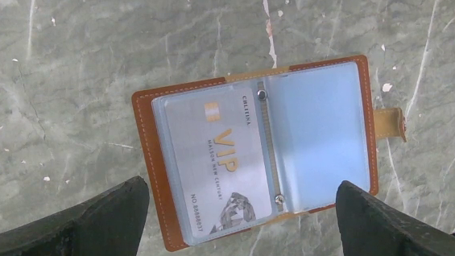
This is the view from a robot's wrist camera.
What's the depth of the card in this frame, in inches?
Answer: 8.4 in.
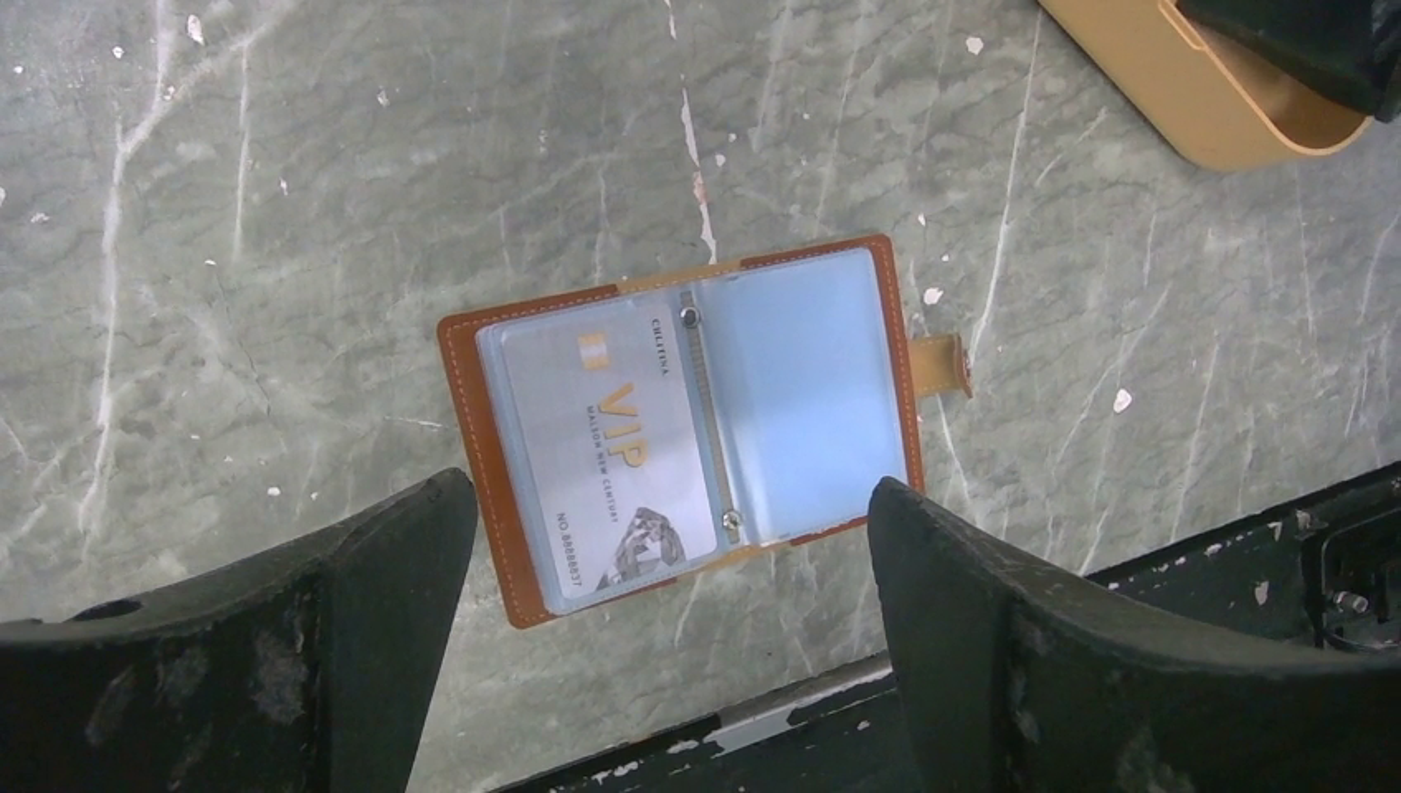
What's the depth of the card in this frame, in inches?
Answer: 8.8 in.
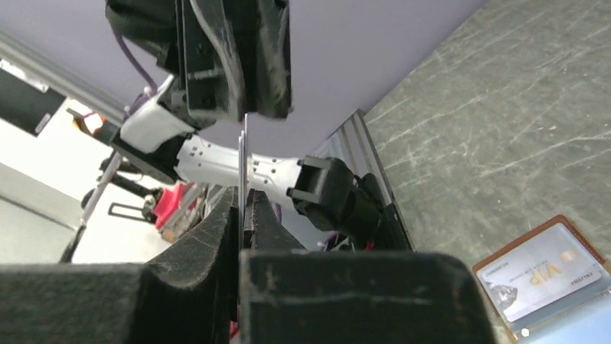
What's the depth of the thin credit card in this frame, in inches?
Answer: 13.7 in.
